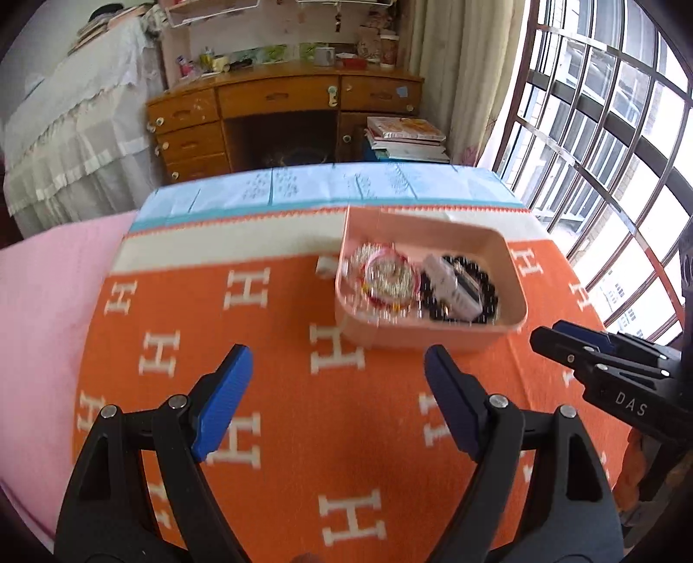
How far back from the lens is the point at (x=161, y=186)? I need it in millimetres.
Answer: ~1111 millimetres.
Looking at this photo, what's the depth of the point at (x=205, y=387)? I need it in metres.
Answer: ~0.079 metres.
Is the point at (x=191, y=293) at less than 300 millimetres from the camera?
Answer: Yes.
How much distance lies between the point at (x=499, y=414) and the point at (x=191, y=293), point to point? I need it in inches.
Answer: ~11.1 inches.
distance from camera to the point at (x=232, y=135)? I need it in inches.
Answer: ~40.4 inches.
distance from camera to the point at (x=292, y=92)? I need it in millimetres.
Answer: ~869 millimetres.
